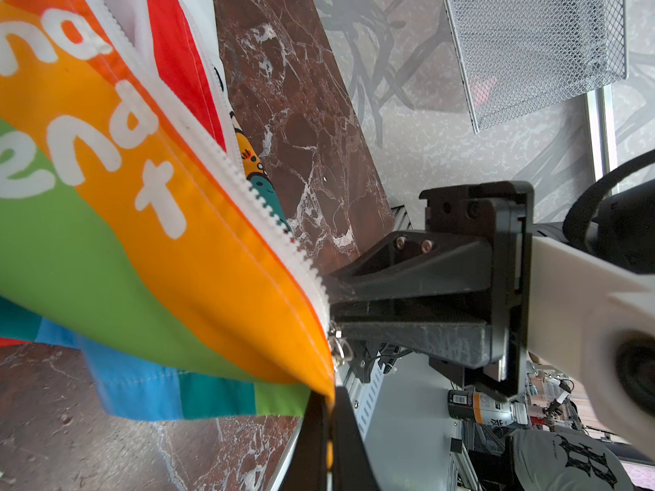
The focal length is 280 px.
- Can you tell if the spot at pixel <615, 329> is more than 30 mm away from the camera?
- yes
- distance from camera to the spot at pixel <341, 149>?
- 486 mm
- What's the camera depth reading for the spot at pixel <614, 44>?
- 373 mm
